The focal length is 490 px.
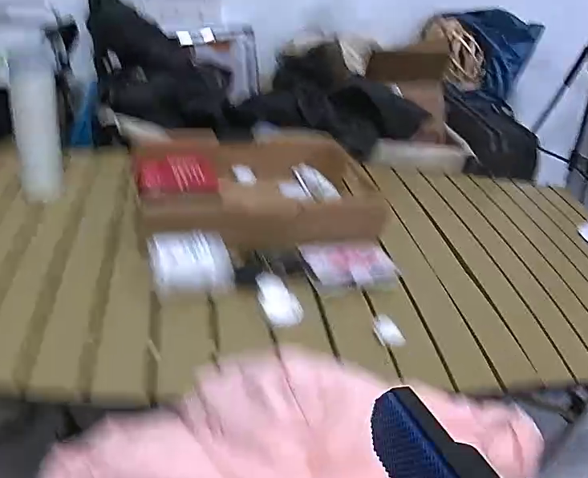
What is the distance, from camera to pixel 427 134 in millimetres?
1085

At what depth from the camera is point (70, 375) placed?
1.289 ft

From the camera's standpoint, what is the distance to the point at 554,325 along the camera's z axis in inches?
22.76

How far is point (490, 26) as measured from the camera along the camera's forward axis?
1.227m

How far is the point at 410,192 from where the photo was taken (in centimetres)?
83.7

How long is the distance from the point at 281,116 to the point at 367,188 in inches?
19.83

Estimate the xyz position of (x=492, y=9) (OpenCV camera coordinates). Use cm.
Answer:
(60.2, -63.0, 122.0)

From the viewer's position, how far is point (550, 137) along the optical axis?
1506mm

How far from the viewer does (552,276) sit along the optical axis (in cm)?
67.9

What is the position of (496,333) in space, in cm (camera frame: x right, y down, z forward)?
(24.7, 10.7, 54.7)

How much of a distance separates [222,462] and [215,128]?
721 millimetres

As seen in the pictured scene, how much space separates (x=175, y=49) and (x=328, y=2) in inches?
18.67

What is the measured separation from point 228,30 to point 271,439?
3.603 feet

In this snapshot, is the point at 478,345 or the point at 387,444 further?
the point at 478,345

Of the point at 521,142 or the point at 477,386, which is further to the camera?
the point at 521,142

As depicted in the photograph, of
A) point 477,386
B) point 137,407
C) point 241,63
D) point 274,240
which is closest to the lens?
point 137,407

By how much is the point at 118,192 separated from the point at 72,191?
0.229 ft

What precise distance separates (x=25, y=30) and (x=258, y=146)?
84.7cm

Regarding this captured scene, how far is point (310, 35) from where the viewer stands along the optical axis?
1.150 metres

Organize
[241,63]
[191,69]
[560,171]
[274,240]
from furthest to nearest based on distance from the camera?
[560,171] > [241,63] > [191,69] > [274,240]

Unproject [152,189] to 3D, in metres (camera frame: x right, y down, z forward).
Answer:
(-0.186, -0.066, 0.629)

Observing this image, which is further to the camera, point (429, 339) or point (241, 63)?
point (241, 63)

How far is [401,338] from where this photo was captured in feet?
1.678
